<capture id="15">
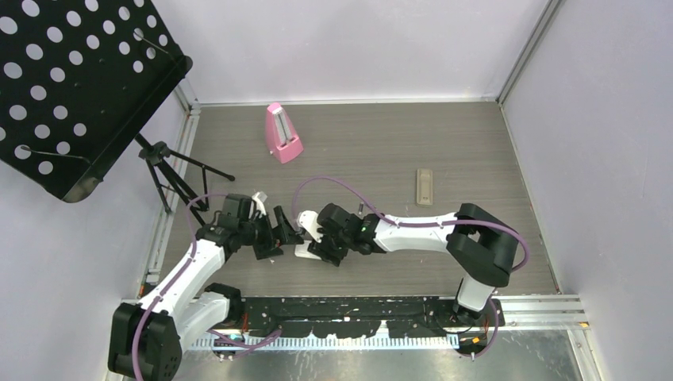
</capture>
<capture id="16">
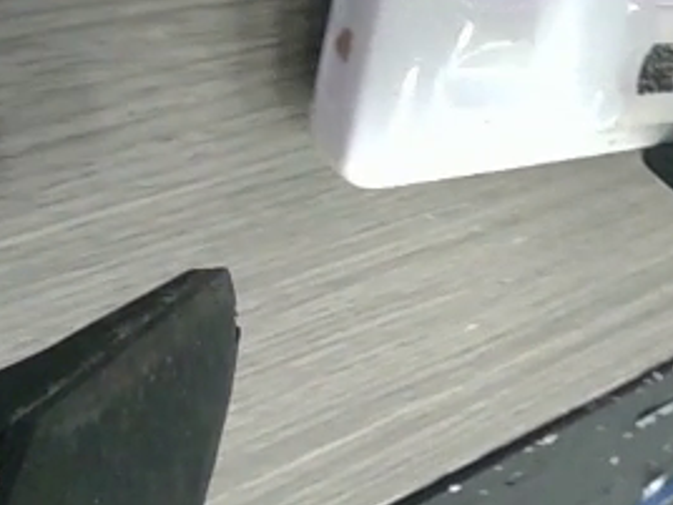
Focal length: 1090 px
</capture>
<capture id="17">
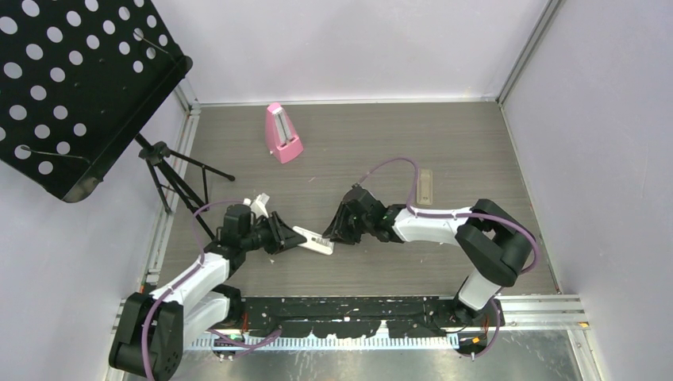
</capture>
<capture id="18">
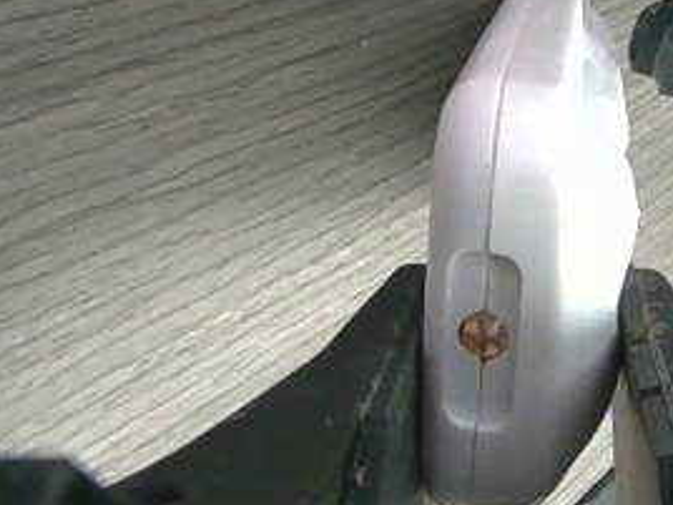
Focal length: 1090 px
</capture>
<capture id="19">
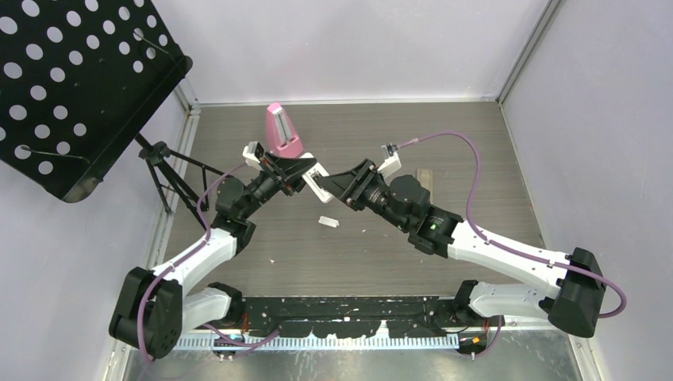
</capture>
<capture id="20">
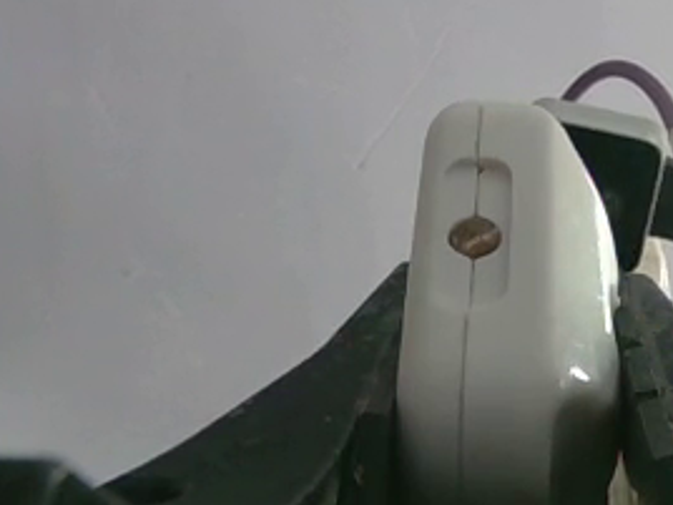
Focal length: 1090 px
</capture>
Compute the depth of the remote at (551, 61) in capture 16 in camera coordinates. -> about 0.183 m
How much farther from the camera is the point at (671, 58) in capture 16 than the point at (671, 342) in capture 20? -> 0.091 m
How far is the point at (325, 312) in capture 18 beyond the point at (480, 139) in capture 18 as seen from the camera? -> about 0.102 m
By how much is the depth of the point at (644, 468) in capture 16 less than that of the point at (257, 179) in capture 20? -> 0.467 m
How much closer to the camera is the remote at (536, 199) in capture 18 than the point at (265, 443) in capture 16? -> 0.132 m
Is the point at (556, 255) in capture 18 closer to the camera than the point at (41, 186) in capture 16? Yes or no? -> yes
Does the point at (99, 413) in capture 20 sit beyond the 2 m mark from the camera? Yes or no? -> no
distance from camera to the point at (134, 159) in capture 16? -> about 0.180 m
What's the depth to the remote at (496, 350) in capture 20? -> about 0.095 m
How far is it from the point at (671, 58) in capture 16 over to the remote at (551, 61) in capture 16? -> about 0.030 m
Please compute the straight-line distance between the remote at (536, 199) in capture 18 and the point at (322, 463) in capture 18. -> about 0.035 m
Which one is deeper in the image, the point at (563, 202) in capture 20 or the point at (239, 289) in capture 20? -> the point at (239, 289) in capture 20
